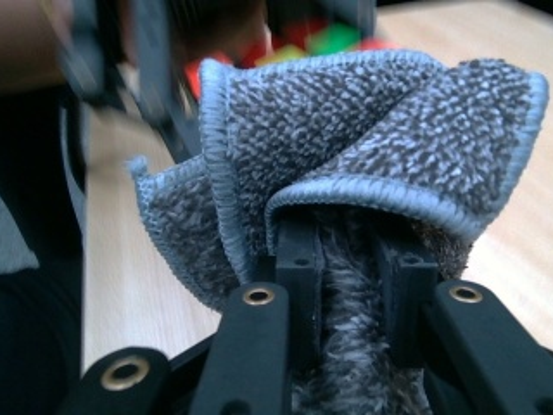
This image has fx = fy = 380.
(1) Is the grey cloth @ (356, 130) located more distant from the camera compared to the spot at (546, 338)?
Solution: No
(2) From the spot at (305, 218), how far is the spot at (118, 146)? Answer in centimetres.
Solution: Around 28.1 centimetres, point to point.
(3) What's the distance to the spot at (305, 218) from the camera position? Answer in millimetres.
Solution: The spot at (305, 218) sits about 92 millimetres away.
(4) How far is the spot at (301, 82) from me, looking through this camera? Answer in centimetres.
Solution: It's 8.3 centimetres away.
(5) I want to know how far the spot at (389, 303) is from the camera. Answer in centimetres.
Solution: 7.8 centimetres from the camera.
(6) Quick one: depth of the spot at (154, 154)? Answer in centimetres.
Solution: Estimated at 31.8 centimetres.
